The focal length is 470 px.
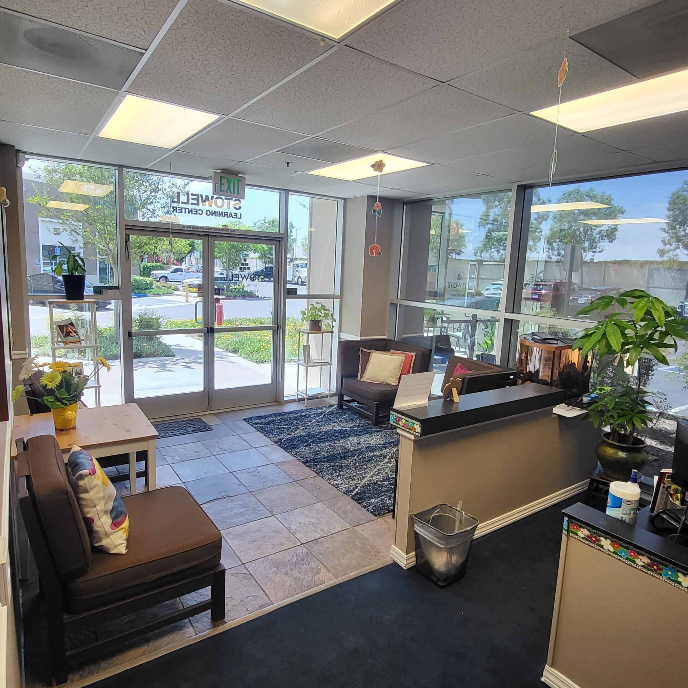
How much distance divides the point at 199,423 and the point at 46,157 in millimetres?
2929

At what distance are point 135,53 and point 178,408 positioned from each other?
12.9ft

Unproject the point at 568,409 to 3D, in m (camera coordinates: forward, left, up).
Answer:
(3.46, -1.64, -0.48)

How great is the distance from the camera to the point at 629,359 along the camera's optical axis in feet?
8.70

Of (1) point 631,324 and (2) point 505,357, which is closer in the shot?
(1) point 631,324

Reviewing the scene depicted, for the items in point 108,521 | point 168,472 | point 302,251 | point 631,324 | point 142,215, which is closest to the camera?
point 108,521

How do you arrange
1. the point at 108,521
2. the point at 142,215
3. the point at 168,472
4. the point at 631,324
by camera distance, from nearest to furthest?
the point at 108,521, the point at 631,324, the point at 168,472, the point at 142,215

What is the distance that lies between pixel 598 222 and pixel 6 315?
457 centimetres

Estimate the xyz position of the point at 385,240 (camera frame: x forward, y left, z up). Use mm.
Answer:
(6105, -534, 1339)

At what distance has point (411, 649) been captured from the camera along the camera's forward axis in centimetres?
219

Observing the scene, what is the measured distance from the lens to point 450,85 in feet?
7.60

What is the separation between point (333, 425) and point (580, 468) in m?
2.48

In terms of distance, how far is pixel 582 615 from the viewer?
75.4 inches

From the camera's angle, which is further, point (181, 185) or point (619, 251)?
point (181, 185)

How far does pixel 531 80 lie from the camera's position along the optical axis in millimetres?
2211

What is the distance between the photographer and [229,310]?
5.56 meters

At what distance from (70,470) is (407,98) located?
244 centimetres

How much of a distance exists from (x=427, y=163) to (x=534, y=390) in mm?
2056

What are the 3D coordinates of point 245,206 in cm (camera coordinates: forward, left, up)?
(550, 114, 160)

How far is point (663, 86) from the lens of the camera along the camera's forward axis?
7.44ft

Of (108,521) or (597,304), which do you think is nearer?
(108,521)

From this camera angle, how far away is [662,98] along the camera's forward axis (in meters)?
2.41

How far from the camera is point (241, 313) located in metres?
5.66
